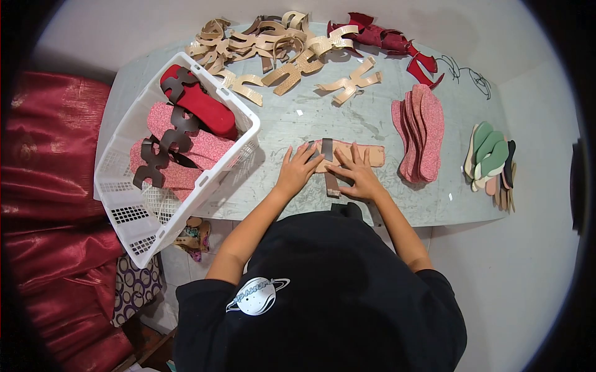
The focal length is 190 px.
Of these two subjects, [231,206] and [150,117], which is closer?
[150,117]

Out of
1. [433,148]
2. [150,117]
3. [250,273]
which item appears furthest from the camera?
[433,148]

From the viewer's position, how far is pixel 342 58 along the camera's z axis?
1.600 ft

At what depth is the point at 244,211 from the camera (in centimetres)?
49.2

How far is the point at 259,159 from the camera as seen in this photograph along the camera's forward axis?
1.640 ft

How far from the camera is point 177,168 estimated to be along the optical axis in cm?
41.3

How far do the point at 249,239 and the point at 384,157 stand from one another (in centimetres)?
40.2

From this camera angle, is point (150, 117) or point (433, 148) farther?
point (433, 148)

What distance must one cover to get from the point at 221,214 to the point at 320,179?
284 mm

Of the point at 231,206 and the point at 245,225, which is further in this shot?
the point at 231,206

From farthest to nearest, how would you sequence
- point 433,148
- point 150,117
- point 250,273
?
point 433,148
point 150,117
point 250,273

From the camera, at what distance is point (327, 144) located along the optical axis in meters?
0.482

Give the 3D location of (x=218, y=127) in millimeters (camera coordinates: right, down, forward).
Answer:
(-155, -125, 368)

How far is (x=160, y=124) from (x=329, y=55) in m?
0.515

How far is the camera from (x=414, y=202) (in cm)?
47.9

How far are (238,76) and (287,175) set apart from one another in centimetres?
34.4

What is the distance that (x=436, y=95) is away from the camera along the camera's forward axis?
482mm

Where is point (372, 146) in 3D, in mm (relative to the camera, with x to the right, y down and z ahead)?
(217, -110, 483)

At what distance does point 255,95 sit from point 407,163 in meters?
0.463

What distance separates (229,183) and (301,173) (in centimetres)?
20.0

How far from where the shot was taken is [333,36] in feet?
1.334

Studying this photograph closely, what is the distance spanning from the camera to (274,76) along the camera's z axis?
0.468m

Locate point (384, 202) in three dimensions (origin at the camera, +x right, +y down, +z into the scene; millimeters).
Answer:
(214, 36, 412)
